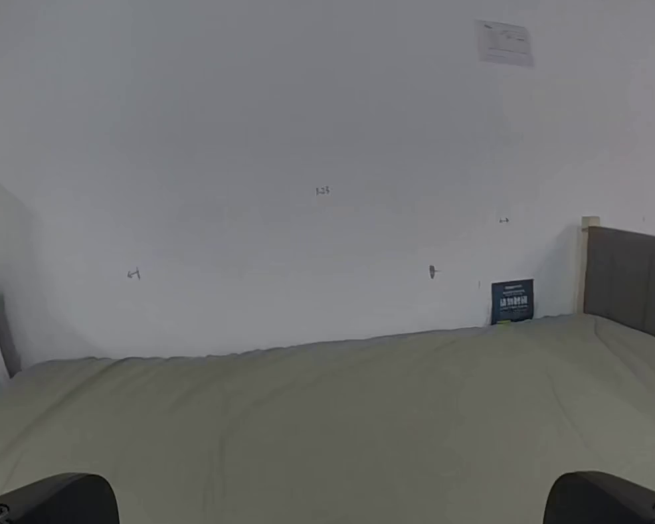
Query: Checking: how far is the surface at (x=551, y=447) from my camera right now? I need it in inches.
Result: 20.9 in from the camera.
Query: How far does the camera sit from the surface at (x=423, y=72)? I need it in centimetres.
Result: I'd estimate 111.7 cm.
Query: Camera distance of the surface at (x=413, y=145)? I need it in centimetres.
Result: Looks like 115.5 cm.
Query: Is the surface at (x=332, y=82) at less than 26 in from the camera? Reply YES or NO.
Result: NO
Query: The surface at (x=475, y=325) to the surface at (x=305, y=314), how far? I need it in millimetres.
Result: I'd say 604 mm.
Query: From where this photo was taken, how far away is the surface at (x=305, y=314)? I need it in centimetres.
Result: The surface at (x=305, y=314) sits about 121.3 cm away.
